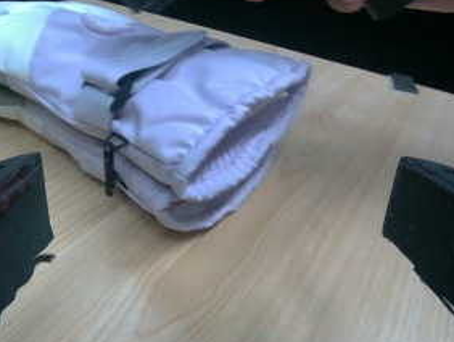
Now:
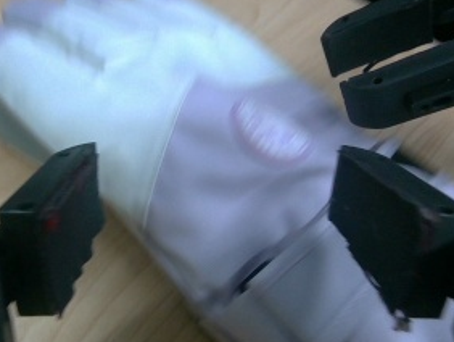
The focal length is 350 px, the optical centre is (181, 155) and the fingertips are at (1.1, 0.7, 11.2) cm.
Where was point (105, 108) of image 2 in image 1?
[3, 28]
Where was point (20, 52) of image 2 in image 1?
out of view
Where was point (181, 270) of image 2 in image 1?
[50, 99]
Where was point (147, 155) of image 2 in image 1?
[28, 41]
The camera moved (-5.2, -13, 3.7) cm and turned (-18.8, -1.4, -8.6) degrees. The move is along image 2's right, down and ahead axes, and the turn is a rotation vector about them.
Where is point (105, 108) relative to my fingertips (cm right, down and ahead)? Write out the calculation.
Same point in image 1: (3, 28)
Lens distortion: small
Without the rotation = (3, 28) rotated by (18.8, 1.4, 8.6) degrees = (11, -155)
Parallax in y = -155 - 108 = -263 px
Pixels from centre = -155 - 155 = -310 px
Depth = (focal length × move down - pixels from centre × move ahead) / parallax = (350 × (-13) - (-310) × 3.7) / (-263) = (-4550 - (-1147)) / (-263) = -3403 / (-263) = 12.9 cm
Right of the camera = (x - centre x) × depth / focal length = (105 - 181) × 12.9 / 350 = -2.8 cm
Down from the camera = (y - centre y) × depth / focal length = (108 - 155) × 12.9 / 350 = -1.7 cm
From the fingertips = (right, down, depth) - fingertips = (-2.8, -1.7, 12.9) - (1.1, 0.7, 11.2) = (-3.9, -2.4, 1.7) cm
Would closing now pinch that exact spot? no
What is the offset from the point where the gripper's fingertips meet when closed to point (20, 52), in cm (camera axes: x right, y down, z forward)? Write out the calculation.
Same point in image 1: out of view, so can't triangulate
Depth ≈ 14.0 cm
Right of the camera = (x - centre x) × depth / focal length = (20 - 181) × 14.0 / 350 = -6.4 cm
Down from the camera = (y - centre y) × depth / focal length = (52 - 155) × 14.0 / 350 = -4.1 cm
From the fingertips = (right, down, depth) - fingertips = (-6.4, -4.1, 14.0) - (1.1, 0.7, 11.2) = (-7.5, -4.8, 2.8) cm
Would closing now pinch that exact spot? no
